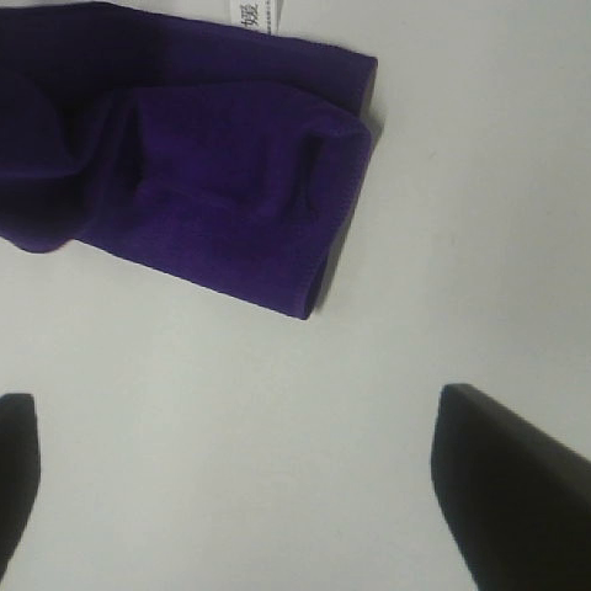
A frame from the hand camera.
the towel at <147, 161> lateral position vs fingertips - left: 3.9 centimeters
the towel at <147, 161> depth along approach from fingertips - 21.8 centimeters
